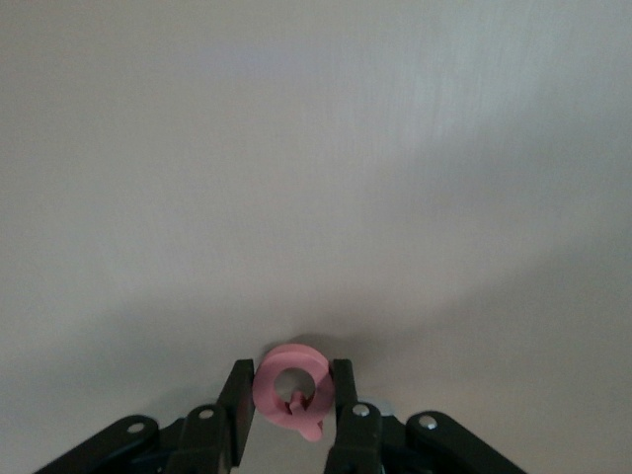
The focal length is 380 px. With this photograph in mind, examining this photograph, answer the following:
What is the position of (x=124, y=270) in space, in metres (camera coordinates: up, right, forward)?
(-0.014, -0.087, 0.171)

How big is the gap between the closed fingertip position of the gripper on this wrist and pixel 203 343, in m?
0.043

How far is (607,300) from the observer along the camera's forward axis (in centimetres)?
16.5

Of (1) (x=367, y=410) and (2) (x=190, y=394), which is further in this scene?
(2) (x=190, y=394)

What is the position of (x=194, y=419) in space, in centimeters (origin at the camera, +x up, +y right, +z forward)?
(-5.4, -3.7, 11.4)

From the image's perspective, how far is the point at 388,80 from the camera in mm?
162

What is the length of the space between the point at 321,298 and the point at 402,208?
0.173ft

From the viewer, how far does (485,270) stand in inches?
6.53

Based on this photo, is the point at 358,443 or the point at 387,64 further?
the point at 387,64

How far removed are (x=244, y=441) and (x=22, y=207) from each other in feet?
0.468

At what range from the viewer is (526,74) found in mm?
160

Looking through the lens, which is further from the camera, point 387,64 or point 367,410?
point 387,64

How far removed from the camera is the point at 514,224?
0.539 feet

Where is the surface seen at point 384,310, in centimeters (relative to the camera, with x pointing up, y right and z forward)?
(-3.2, 2.9, 16.8)

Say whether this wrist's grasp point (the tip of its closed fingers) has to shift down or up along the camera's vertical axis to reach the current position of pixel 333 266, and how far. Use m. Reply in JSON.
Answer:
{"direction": "up", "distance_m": 0.048}

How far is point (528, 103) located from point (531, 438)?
147 mm

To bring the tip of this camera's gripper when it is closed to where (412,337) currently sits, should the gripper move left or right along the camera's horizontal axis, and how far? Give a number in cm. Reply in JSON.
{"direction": "right", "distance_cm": 5.2}

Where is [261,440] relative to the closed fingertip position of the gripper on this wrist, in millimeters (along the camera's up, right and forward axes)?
(-31, -15, 7)

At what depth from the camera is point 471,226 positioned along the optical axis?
0.540 feet

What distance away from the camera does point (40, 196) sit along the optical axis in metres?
0.171

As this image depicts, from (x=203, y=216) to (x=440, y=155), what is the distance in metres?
0.106

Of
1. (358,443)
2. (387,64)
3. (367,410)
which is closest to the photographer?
(358,443)

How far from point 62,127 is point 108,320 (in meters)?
0.089

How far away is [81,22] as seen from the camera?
0.541 ft

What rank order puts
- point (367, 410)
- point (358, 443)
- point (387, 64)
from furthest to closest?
point (387, 64), point (367, 410), point (358, 443)

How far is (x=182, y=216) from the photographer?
0.168 m

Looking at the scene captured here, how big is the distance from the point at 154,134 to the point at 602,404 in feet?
0.755
